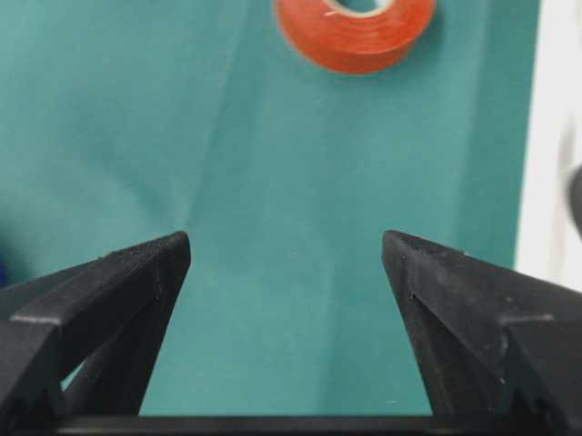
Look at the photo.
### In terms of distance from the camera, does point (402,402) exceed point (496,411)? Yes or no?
Yes.

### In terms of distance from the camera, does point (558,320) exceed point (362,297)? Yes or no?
No.

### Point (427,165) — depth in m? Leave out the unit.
0.277

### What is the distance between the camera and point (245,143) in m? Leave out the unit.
0.270

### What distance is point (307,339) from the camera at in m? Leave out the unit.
0.249

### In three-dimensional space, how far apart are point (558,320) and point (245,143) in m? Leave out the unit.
0.199

